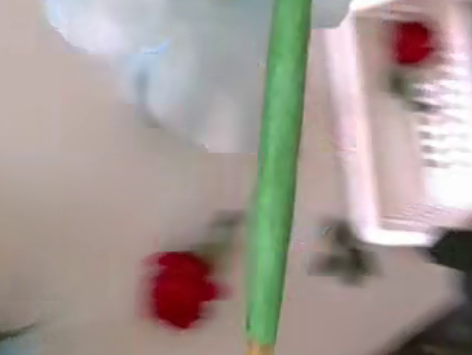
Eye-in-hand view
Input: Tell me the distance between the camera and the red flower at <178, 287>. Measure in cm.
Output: 61.0
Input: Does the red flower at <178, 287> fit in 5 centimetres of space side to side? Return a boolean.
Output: False
